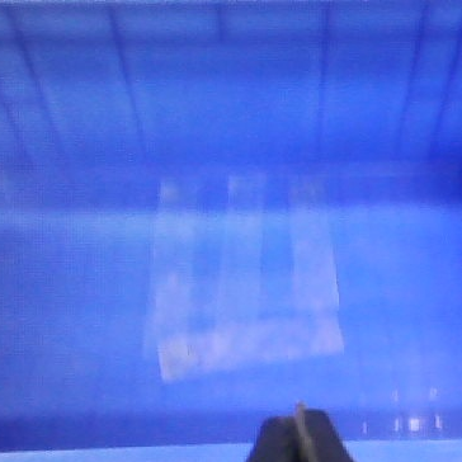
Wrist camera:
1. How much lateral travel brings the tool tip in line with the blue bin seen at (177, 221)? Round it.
left: 8 cm
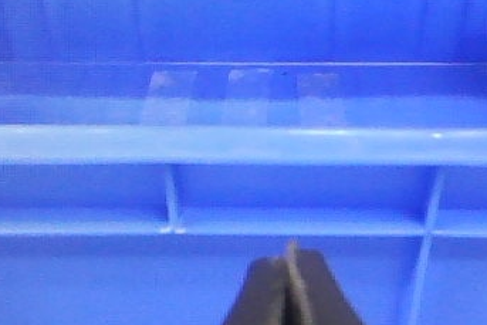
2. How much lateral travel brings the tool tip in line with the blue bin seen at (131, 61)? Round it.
left: 10 cm
